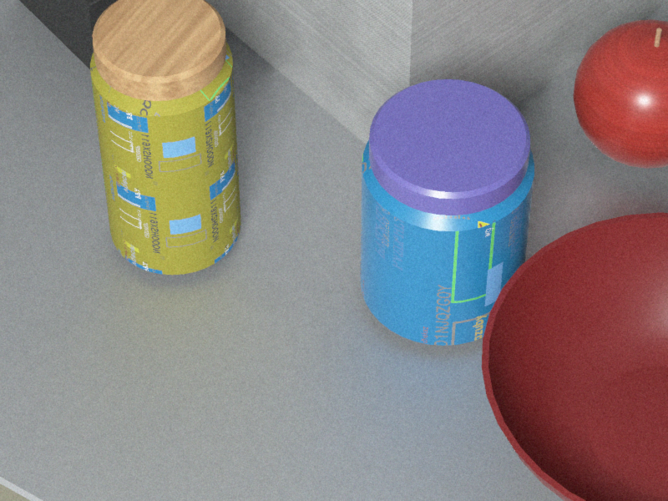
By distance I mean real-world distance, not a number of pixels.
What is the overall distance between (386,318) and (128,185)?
0.133 m

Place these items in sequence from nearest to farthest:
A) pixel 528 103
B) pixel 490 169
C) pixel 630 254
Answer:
1. pixel 490 169
2. pixel 630 254
3. pixel 528 103

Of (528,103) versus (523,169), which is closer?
(523,169)

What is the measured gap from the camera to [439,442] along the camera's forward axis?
0.986m

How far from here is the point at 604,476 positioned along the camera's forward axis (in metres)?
0.969

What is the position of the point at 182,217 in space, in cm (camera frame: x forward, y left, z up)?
(100.8, 6.9, 1.5)

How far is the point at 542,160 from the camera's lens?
1092 millimetres

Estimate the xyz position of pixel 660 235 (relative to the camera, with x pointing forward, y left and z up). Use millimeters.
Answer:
(1004, -149, 7)

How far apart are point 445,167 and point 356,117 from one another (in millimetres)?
153

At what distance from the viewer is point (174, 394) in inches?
39.49

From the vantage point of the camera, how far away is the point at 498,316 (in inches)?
38.06

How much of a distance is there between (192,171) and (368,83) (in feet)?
0.394

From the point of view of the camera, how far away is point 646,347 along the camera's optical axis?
1.012 metres

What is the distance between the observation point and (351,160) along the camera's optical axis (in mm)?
1093

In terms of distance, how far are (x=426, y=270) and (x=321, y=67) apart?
163 mm

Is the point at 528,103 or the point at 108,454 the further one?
the point at 528,103

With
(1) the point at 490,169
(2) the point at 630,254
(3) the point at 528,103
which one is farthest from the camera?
(3) the point at 528,103

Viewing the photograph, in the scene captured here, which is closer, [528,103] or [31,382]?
[31,382]

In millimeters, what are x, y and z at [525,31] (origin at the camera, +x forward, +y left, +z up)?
(1078, -94, 107)

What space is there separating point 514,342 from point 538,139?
6.19 inches

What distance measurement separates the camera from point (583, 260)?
100.0 cm

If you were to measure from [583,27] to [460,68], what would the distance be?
92 mm

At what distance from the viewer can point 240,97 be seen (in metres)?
1.120
